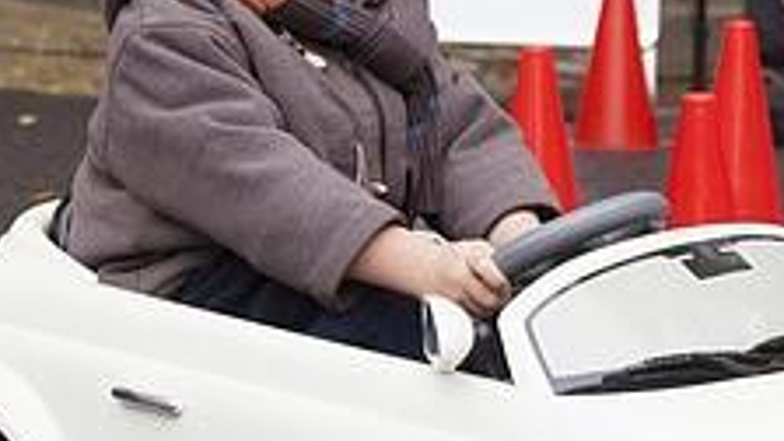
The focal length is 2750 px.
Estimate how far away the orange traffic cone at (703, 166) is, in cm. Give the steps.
Endpoints: (687, 93), (702, 224)
Actual span ~ 33.2 cm
Span in the image = sqrt((702 - 687)**2 + (224 - 93)**2) = 132 px
Depth = focal length * actual span / span in the image = 2750 * 33.2 / 132 = 691.7 cm
